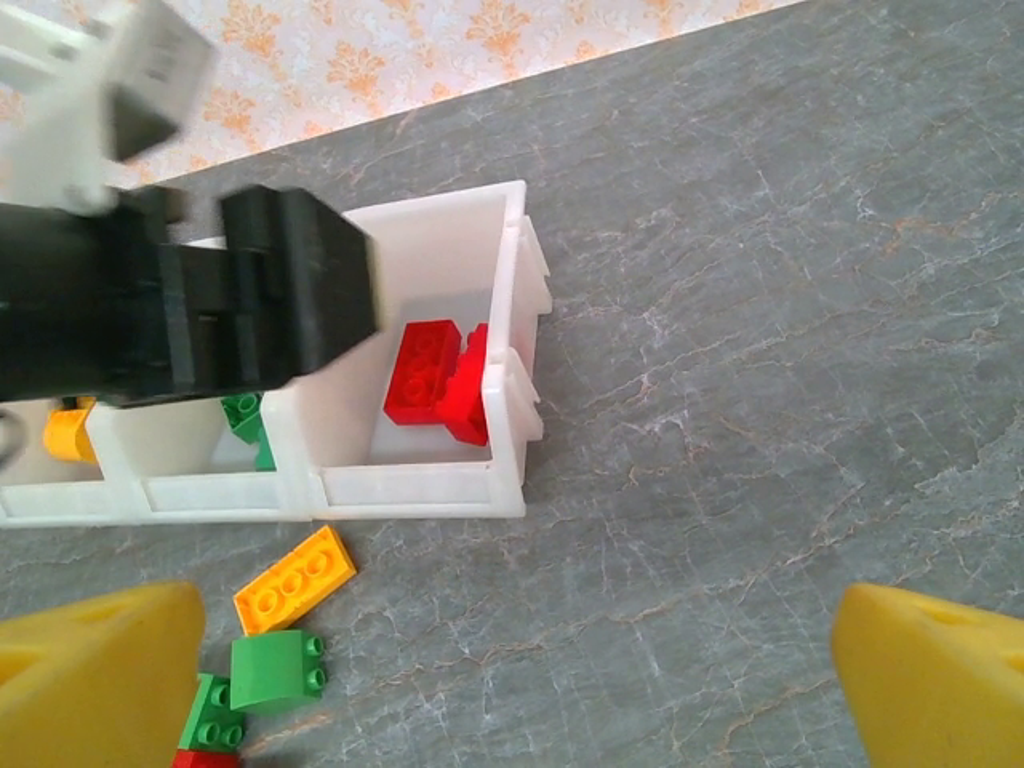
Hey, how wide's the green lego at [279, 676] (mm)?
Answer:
roughly 42 mm
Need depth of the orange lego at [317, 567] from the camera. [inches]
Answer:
roughly 13.3 in
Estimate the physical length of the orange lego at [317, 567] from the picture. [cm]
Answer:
roughly 6.6 cm
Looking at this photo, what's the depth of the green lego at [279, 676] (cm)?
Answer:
roughly 29.8 cm
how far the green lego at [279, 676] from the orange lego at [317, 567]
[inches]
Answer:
roughly 2.3 in
